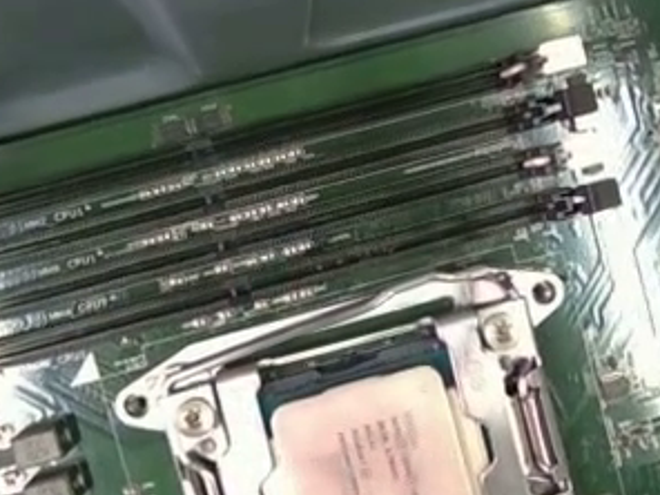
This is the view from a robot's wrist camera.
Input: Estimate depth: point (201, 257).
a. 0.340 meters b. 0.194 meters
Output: b
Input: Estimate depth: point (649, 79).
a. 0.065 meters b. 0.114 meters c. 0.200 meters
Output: c
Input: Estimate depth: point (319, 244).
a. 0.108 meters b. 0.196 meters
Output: b
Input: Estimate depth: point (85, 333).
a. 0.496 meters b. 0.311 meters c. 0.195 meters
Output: c
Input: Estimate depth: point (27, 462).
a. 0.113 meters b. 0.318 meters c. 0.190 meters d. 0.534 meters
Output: c
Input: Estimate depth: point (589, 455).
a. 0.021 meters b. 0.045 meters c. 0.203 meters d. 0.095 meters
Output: c
